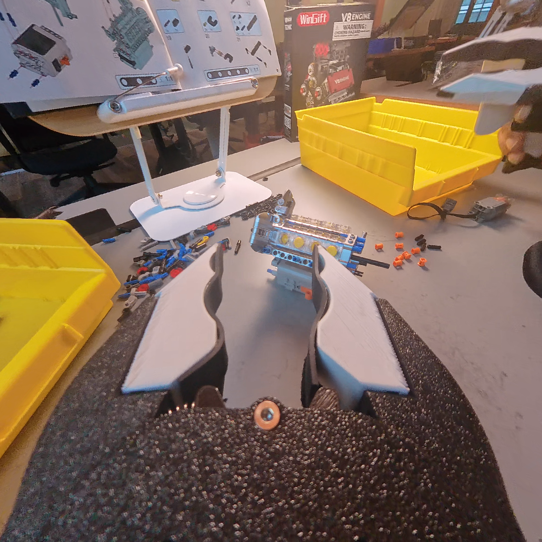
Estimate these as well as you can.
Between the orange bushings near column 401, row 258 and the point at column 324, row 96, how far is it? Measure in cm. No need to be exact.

Approx. 52 cm

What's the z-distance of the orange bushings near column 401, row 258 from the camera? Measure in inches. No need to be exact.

Approx. 11 in

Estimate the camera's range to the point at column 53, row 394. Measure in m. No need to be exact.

Approx. 0.19 m

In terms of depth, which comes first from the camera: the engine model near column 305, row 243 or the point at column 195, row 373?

The point at column 195, row 373

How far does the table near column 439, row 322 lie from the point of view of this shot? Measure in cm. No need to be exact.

Approx. 22 cm

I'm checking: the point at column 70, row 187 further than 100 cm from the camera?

Yes

